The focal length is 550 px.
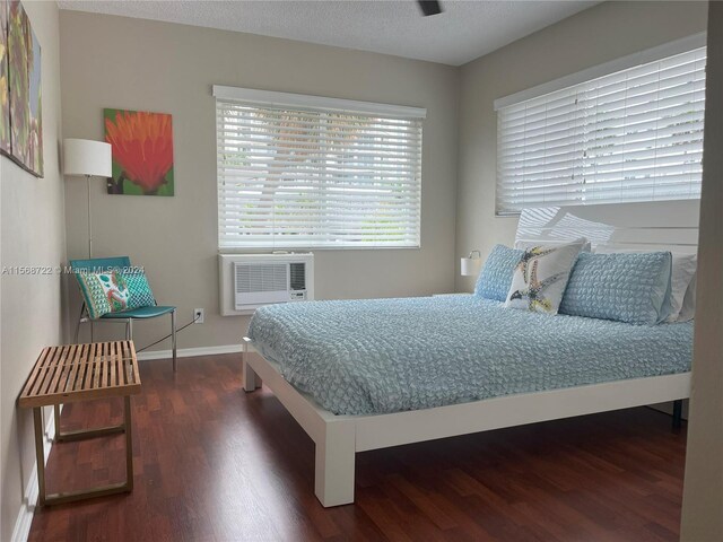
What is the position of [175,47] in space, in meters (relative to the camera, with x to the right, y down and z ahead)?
(-1.42, -1.71, 4.21)

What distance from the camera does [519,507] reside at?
207 cm

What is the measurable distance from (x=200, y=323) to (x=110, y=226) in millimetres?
1010

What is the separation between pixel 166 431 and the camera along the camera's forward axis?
2797mm

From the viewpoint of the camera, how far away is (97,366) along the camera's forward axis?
7.76ft

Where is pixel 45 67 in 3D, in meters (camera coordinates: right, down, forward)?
(-1.83, -1.18, 3.19)

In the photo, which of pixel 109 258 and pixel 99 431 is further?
pixel 109 258

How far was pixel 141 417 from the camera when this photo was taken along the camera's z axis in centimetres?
300

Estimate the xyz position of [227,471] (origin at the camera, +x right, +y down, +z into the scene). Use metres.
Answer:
(-0.57, 0.86, 2.35)

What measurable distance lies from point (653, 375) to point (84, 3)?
425 centimetres

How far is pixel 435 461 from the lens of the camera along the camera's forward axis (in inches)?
97.7

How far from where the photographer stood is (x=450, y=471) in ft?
7.80

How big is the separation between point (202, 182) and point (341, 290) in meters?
1.51

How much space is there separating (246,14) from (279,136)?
0.96 metres

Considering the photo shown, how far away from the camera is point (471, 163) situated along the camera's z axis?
5078 millimetres

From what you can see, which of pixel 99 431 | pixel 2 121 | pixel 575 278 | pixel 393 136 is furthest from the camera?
pixel 393 136

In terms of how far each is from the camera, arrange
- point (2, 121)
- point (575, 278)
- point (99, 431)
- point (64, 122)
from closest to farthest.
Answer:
1. point (2, 121)
2. point (99, 431)
3. point (575, 278)
4. point (64, 122)

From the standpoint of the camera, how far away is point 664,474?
235 cm

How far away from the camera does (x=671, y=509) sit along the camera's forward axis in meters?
2.05

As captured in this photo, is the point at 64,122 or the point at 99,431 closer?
the point at 99,431

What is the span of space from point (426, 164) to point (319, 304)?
90.3 inches

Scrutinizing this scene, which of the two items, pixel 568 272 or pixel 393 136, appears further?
pixel 393 136

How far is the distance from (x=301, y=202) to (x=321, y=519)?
3.15 m
